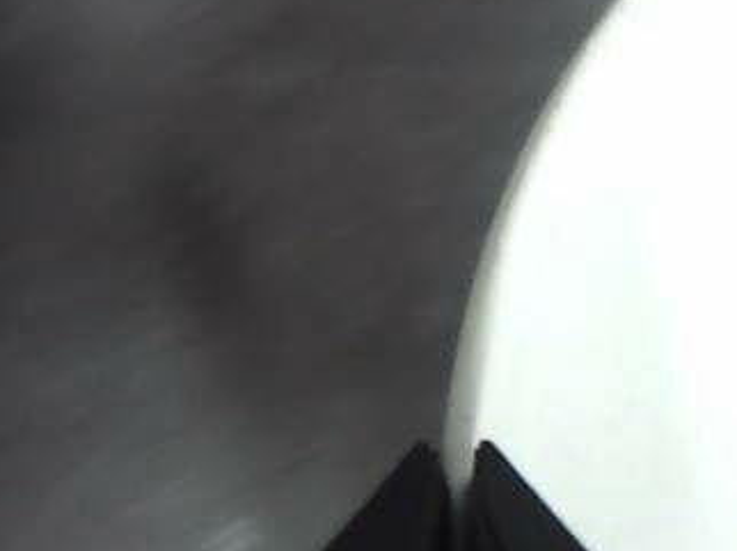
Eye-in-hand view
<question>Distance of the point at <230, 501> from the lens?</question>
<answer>290 mm</answer>
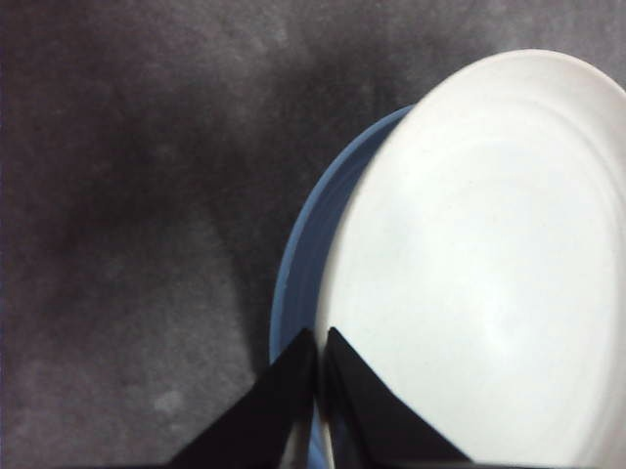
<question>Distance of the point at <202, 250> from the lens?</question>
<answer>169 mm</answer>
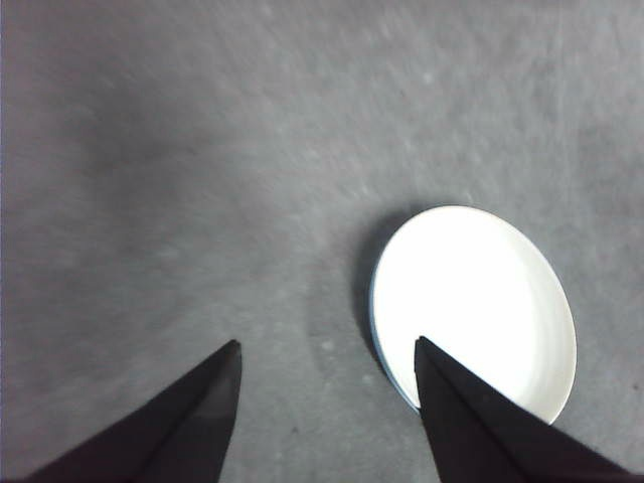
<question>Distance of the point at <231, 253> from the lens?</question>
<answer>376 mm</answer>
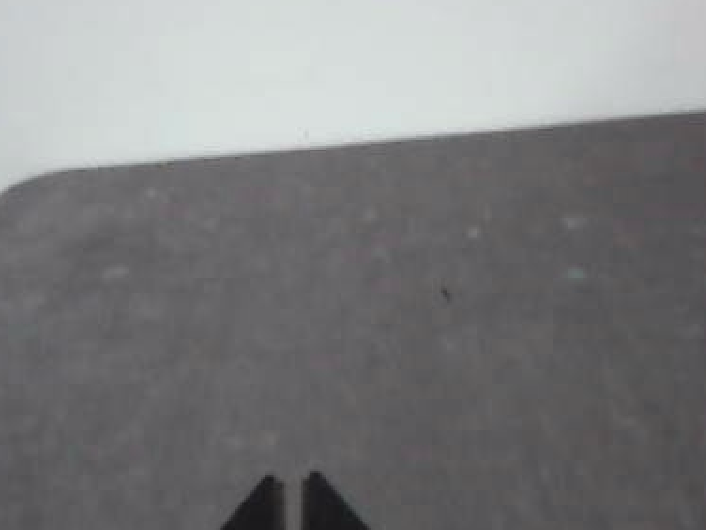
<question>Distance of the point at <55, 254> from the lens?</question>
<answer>585 mm</answer>
